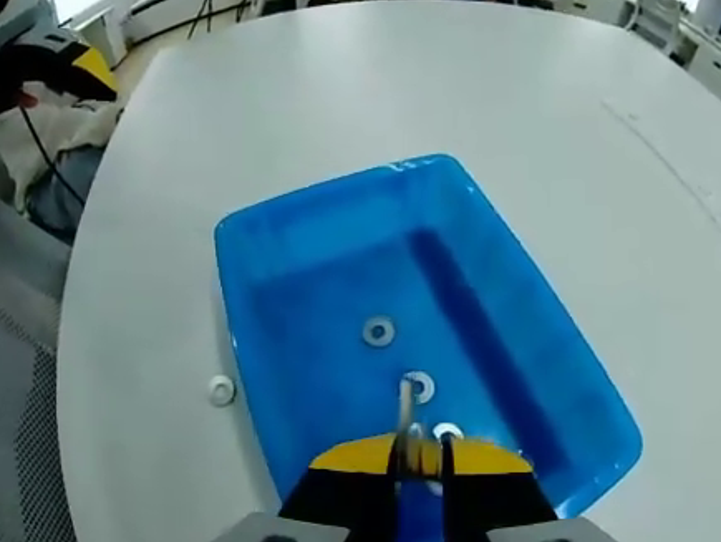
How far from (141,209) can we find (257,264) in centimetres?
14.5

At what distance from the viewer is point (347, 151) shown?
0.829 feet

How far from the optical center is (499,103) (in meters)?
0.291

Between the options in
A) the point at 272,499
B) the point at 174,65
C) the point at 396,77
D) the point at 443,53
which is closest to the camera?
the point at 272,499

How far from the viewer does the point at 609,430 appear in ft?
0.309

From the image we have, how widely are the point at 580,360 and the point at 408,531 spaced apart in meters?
0.101

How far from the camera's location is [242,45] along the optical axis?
410mm

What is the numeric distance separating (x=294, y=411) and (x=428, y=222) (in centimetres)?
12.2

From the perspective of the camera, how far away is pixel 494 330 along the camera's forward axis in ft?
0.519

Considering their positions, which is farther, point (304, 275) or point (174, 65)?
point (174, 65)

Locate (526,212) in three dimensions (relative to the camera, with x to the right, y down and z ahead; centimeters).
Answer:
(11.0, -3.9, 21.3)

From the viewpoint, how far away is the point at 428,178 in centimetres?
16.7

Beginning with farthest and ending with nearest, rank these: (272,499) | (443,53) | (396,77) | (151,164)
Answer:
(443,53), (396,77), (151,164), (272,499)

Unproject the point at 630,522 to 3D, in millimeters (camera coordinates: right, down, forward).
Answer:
(129, 132, 102)

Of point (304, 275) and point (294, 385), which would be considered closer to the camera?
point (294, 385)

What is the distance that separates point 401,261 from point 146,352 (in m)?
0.160

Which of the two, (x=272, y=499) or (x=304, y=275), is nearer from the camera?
(x=272, y=499)

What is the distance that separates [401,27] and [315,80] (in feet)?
0.695

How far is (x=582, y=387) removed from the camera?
0.107 metres

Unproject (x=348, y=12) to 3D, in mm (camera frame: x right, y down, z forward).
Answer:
(-39, -432, 473)

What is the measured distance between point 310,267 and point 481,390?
0.109m

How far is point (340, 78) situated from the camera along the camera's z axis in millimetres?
322

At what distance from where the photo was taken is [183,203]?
0.772 feet
